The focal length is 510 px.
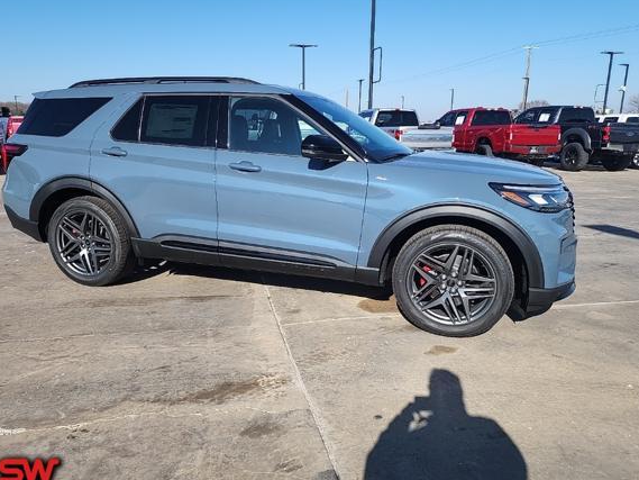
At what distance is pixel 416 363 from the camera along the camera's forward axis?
3.32 metres

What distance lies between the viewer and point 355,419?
2686 mm

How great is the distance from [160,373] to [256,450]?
3.21 ft

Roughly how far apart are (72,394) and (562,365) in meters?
3.01

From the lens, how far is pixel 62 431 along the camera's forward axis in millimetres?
2517

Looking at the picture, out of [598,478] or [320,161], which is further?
[320,161]

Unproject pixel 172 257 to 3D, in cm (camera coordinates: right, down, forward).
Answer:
(-125, 15, 431)

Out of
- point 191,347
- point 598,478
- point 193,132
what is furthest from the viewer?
point 193,132

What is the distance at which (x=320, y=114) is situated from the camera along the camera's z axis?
3990 mm

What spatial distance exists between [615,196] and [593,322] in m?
8.81

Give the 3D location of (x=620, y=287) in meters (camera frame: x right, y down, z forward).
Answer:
(2.86, 0.45, 4.95)

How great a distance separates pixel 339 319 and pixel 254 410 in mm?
1399

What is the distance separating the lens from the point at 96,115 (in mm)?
4418

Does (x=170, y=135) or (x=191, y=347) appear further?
(x=170, y=135)

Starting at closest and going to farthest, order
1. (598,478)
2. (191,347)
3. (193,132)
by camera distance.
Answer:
(598,478)
(191,347)
(193,132)

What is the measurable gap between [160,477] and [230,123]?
8.85 ft

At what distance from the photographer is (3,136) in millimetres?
15427

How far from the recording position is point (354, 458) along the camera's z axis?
7.81 ft

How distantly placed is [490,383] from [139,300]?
113 inches

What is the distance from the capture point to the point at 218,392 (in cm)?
290

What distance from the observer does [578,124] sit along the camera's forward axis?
17276 mm

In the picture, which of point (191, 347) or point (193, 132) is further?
point (193, 132)

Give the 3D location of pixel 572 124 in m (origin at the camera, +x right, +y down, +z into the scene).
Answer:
(8.43, -3.86, 17.40)
